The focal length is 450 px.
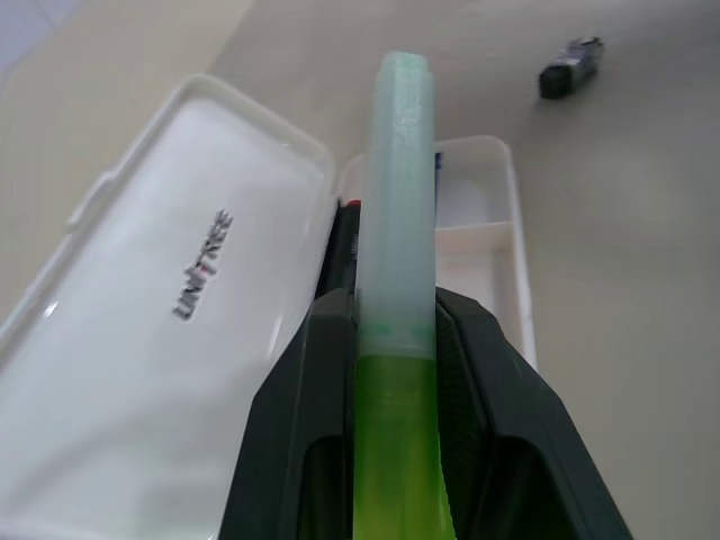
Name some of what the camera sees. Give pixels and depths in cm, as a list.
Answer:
- marker [395, 293]: 8.7 cm

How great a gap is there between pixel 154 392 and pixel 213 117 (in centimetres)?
12.9

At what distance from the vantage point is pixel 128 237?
163mm

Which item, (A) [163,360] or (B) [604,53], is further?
(B) [604,53]

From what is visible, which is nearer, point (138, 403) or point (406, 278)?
point (406, 278)

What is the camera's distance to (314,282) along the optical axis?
19.7cm

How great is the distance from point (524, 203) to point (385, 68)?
115mm

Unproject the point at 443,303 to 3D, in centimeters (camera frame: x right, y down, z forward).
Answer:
(1.6, 0.6, 8.6)

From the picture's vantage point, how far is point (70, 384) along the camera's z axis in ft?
0.441

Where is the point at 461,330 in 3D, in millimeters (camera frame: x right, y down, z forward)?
(17, 10, 74)

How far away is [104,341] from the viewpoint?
0.474 ft

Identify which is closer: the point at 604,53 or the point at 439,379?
the point at 439,379

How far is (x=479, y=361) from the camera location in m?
0.067

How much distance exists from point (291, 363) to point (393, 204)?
43 millimetres

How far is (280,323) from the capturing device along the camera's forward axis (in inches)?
7.22

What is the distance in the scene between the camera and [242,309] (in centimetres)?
17.7

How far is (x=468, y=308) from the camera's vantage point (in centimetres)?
8.2

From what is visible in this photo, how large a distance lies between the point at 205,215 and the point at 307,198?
0.179ft
